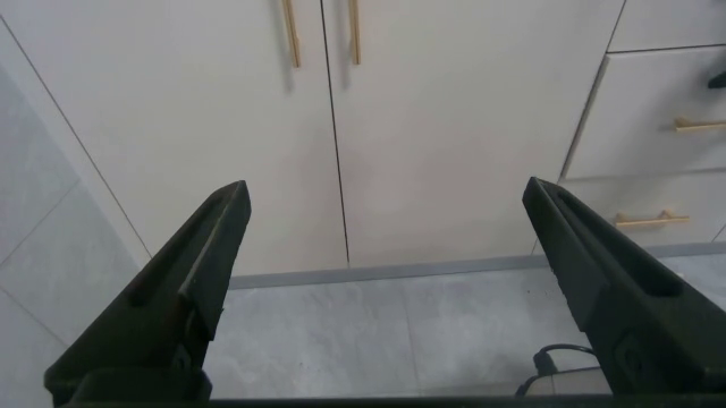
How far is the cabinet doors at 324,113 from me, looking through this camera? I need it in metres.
about 0.569 m
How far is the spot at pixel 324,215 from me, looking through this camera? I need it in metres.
about 0.712 m
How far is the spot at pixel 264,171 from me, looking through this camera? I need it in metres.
about 0.630 m
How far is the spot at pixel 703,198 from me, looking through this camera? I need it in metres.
about 0.790 m
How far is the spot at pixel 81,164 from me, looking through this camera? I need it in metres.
about 0.580 m
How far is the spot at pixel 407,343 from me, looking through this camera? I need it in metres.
about 0.811 m
